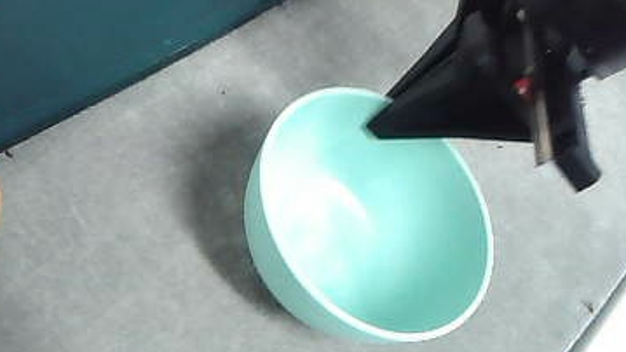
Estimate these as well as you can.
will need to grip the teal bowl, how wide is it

116 mm.

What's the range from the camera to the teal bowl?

417 mm.

